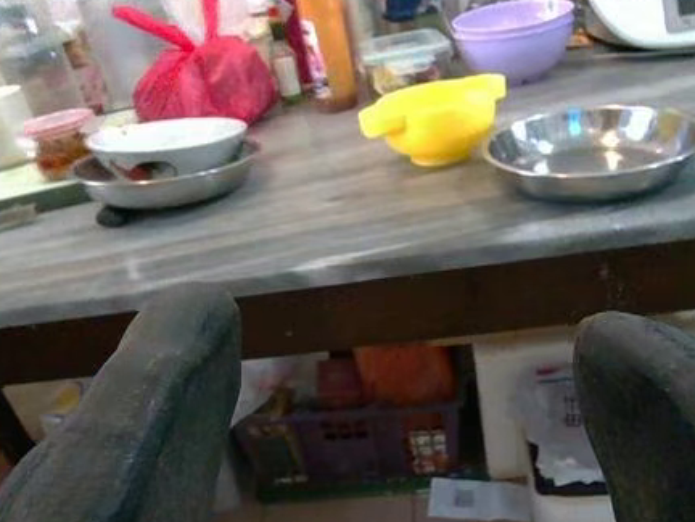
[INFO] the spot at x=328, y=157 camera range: 68.3 cm
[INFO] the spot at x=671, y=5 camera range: 74.6 cm
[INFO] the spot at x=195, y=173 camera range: 59.3 cm
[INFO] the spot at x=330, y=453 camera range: 118.0 cm
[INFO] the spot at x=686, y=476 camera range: 6.9 cm
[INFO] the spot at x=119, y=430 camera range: 6.5 cm
